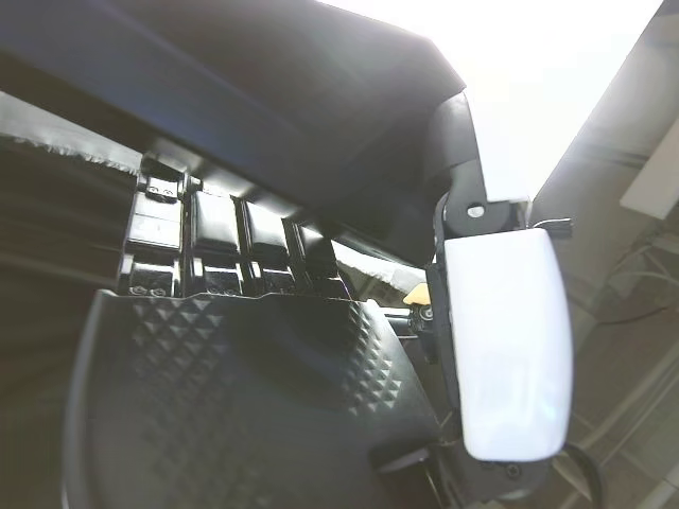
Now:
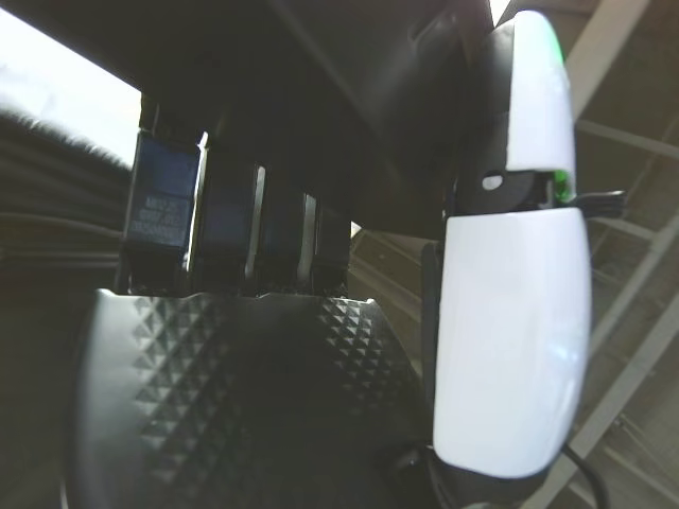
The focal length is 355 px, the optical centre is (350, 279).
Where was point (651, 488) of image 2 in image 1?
out of view
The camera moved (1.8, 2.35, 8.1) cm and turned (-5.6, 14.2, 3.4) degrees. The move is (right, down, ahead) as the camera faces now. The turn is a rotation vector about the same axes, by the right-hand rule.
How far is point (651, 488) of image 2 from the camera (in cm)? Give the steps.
Same point in image 1: out of view, so can't triangulate
Depth ≈ 188.4 cm
